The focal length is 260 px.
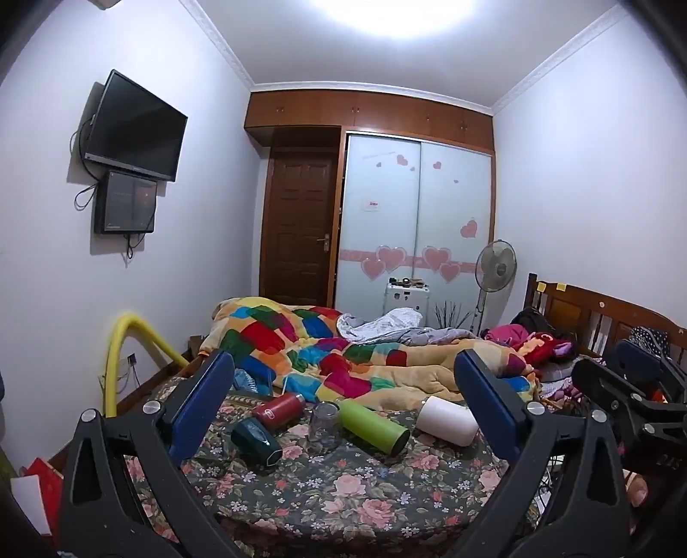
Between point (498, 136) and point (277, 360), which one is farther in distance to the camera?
point (498, 136)

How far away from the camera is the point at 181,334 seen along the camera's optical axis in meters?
1.622

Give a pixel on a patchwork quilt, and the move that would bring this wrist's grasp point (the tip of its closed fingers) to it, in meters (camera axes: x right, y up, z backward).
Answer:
(326, 348), offset (-0.071, -0.269, -0.958)

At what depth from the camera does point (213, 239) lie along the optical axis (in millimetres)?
2049

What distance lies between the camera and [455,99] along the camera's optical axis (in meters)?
2.078

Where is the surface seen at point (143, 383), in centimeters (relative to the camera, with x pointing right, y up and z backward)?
(-121.1, -64.5, -115.6)

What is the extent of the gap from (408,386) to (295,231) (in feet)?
8.105

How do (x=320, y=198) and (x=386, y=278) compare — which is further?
(x=320, y=198)

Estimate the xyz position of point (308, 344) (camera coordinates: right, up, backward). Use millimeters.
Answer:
(-157, -302, -1152)

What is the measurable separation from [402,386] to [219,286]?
1.957 m

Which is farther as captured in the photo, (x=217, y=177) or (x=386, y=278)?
(x=386, y=278)

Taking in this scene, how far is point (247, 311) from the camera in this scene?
1093 millimetres

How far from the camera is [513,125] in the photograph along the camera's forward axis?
1744 mm

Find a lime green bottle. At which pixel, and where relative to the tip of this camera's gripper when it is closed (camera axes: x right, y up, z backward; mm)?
[372, 426], offset (58, -263, -333)

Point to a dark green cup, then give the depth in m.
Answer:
(256, 442), 0.387 m

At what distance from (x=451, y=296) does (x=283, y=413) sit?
223.9cm

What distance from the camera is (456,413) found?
45.9cm

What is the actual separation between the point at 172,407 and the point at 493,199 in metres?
2.814

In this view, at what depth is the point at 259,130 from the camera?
2.358 meters

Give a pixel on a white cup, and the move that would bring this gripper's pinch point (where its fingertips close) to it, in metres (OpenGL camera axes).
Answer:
(447, 421), offset (0.214, -0.264, -0.326)

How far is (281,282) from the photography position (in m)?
3.112

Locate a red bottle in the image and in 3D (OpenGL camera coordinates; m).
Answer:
(278, 411), at (-0.139, -0.286, -0.497)

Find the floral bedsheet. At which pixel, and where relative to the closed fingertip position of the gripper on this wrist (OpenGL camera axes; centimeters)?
(344, 485), offset (0.1, -33.5, -22.9)
